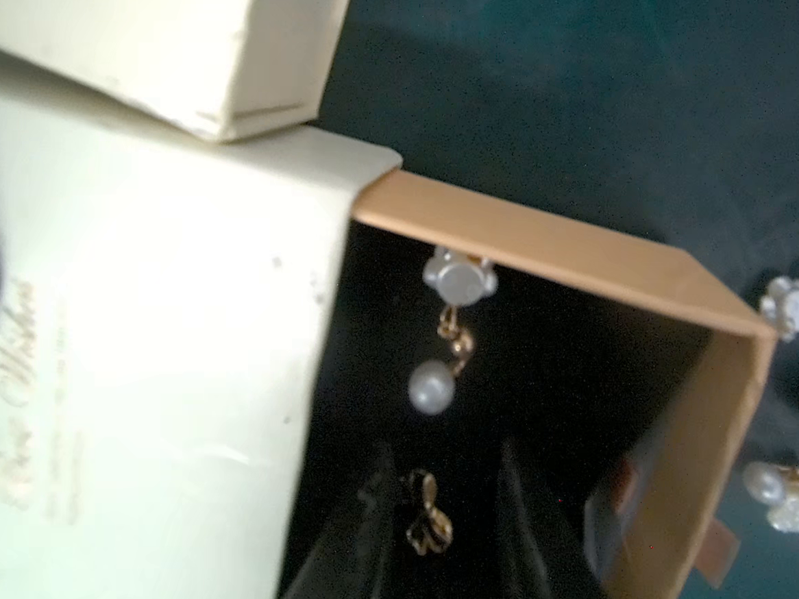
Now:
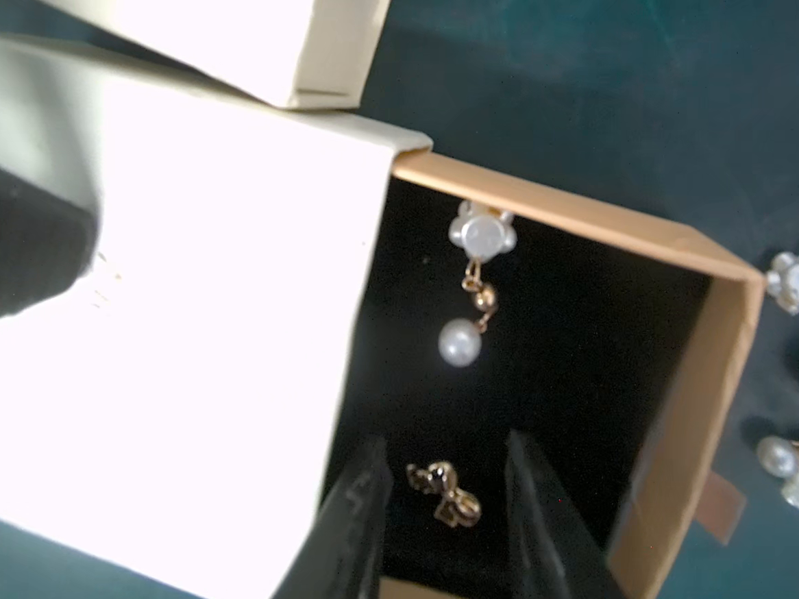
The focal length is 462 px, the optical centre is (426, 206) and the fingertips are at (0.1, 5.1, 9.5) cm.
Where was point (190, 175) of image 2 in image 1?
[108, 219]
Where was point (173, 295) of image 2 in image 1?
[98, 355]
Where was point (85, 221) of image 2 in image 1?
out of view
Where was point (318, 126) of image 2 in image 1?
[260, 166]
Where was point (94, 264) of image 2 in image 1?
out of view
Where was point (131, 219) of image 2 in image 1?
[45, 265]
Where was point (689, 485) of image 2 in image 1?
[687, 542]
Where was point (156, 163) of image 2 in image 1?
[66, 204]
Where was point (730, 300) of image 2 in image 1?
[737, 356]
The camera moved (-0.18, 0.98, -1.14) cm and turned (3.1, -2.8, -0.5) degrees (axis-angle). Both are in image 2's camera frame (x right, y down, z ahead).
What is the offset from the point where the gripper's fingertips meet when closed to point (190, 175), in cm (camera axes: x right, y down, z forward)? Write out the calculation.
Match in image 1: (108, 219)
Lens distortion: small
Without the rotation = (108, 219) rotated by (-3.1, 2.8, 0.5) degrees = (139, 241)
Shift in y = 241 - 175 = 66 px
Pixels from centre = 241 - 206 = 35 px
Depth = (focal length * move down - pixels from centre * move ahead) / shift = (462 * 0.98 - 35 * (-1.14)) / 66 = (452.76 - (-39.9)) / 66 = 492.66 / 66 = 7.5 cm
Right of the camera = (x - centre x) * depth / focal length = (190 - 426) * 7.5 / 462 = -3.8 cm
Down from the camera = (y - centre y) * depth / focal length = (175 - 206) * 7.5 / 462 = -0.5 cm
Offset = (right, down, depth) - fingertips = (-3.8, -0.5, 7.5) - (0.1, 5.1, 9.5) = (-3.9, -5.6, -2.0) cm
Is that point where the fingertips would close? no
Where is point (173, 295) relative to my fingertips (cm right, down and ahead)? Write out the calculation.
Match in image 1: (98, 355)
Lens distortion: small
Without the rotation = (98, 355) rotated by (-3.1, 2.8, 0.5) degrees = (124, 375)
Shift in y = 375 - 295 = 80 px
Pixels from centre = 375 - 206 = 169 px
Depth = (focal length * move down - pixels from centre * move ahead) / shift = (462 * 0.98 - 169 * (-1.14)) / 80 = (452.76 - (-192.66)) / 80 = 645.42 / 80 = 8.1 cm
Right of the camera = (x - centre x) * depth / focal length = (173 - 426) * 8.1 / 462 = -4.4 cm
Down from the camera = (y - centre y) * depth / focal length = (295 - 206) * 8.1 / 462 = 1.6 cm
Offset = (right, down, depth) - fingertips = (-4.4, 1.6, 8.1) - (0.1, 5.1, 9.5) = (-4.5, -3.5, -1.4) cm
Is that point where the fingertips would close? no
